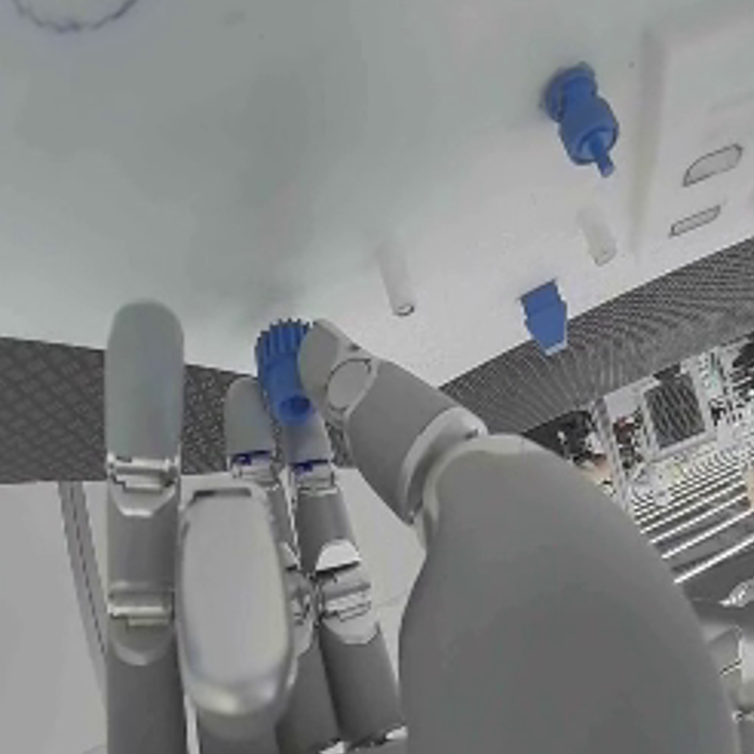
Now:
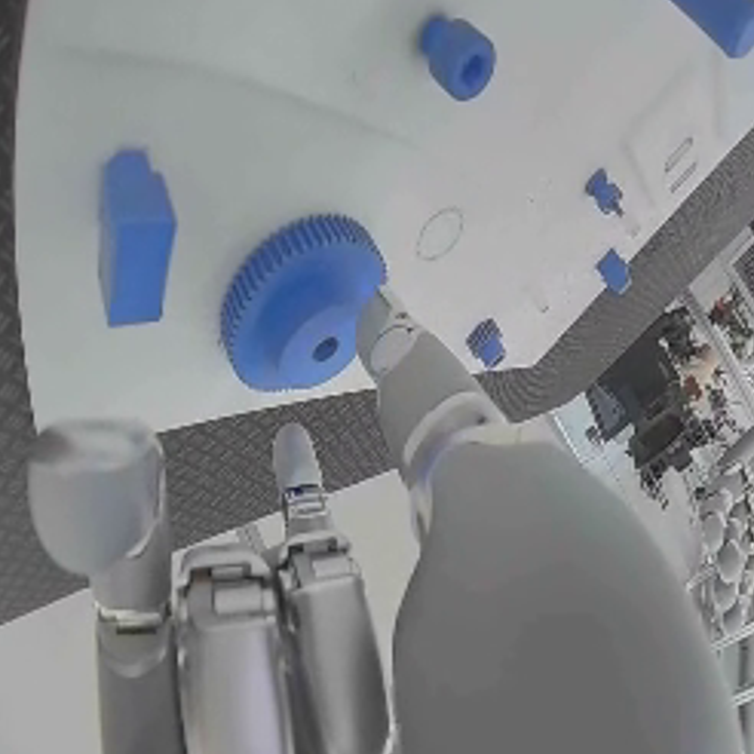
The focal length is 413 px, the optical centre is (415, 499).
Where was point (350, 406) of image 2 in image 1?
[8, 367]
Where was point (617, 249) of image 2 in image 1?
[560, 290]
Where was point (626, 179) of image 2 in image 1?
[627, 150]
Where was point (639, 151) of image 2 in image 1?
[673, 97]
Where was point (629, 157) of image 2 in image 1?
[652, 99]
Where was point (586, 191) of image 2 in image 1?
[553, 106]
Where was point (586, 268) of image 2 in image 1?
[507, 292]
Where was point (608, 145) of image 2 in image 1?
[629, 23]
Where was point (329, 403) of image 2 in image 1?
out of view
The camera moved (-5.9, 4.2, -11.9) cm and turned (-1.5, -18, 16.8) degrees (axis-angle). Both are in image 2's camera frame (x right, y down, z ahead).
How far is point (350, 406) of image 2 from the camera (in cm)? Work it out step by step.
Same point in image 1: (8, 367)
Lens distortion: too large to triangulate
Depth by eye ≈ 24.1 cm
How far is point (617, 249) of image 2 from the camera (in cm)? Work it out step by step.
Same point in image 1: (560, 290)
Lens distortion: too large to triangulate
Depth by eye ≈ 27.6 cm
